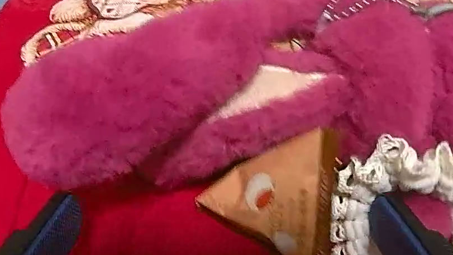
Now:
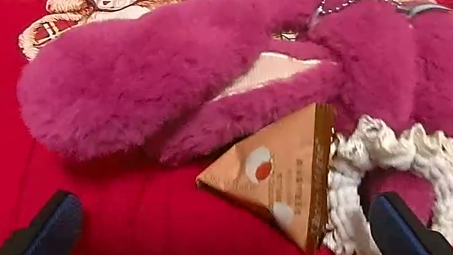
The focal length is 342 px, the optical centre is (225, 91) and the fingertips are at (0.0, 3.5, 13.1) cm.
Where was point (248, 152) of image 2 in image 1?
[248, 178]
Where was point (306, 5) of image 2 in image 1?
[312, 10]
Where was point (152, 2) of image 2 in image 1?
[156, 8]
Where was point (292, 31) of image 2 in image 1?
[297, 39]
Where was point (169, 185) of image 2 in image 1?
[167, 208]
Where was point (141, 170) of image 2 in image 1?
[138, 191]
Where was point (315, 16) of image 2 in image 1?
[321, 22]
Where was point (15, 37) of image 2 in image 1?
[18, 48]
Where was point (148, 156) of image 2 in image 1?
[144, 178]
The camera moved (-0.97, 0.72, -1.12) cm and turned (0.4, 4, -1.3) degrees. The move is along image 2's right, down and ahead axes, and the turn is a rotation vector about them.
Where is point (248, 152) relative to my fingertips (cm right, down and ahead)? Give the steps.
In image 1: (248, 178)
Lens distortion: small
Without the rotation = (248, 178) rotated by (-0.4, -4, 1.3) degrees = (222, 181)
Disparity in y = 181 - 152 = 29 px
Pixels from centre = 181 - 91 = 90 px
Depth = (focal length * move down - pixels from centre * move ahead) / disparity = (342 * 0.72 - 90 * (-1.12)) / 29 = (246.24 - (-100.8)) / 29 = 347.04 / 29 = 12.0 cm
Right of the camera = (x - centre x) * depth / focal length = (248 - 225) * 12.0 / 342 = 0.8 cm
Down from the camera = (y - centre y) * depth / focal length = (152 - 91) * 12.0 / 342 = 2.1 cm
From the fingertips = (right, down, depth) - fingertips = (0.8, 2.1, 12.0) - (0.0, 3.5, 13.1) = (0.8, -1.4, -1.1) cm
Between the fingers? maybe
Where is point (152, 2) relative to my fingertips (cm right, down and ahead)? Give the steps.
In image 1: (156, 8)
Lens distortion: small
Without the rotation = (156, 8) rotated by (-0.4, -4, 1.3) degrees = (133, 7)
Disparity in x = 133 - 152 = -19 px
Pixels from centre = 133 - 225 = -92 px
Depth = (focal length * move right - pixels from centre * move ahead) / disparity = (342 * (-0.97) - (-92) * (-1.12)) / (-19) = (-331.74 - 103.04) / (-19) = -434.78 / (-19) = 22.9 cm
Right of the camera ~ -5.1 cm
Down from the camera ~ -6.2 cm
From the fingertips = (right, down, depth) - fingertips = (-5.1, -6.2, 22.9) - (0.0, 3.5, 13.1) = (-5.1, -9.7, 9.8) cm
Between the fingers? no
